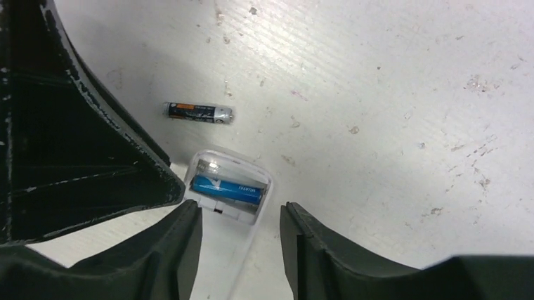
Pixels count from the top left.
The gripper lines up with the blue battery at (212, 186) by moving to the left.
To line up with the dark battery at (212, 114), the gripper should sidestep left.
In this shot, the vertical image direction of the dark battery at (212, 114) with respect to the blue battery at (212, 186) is up.
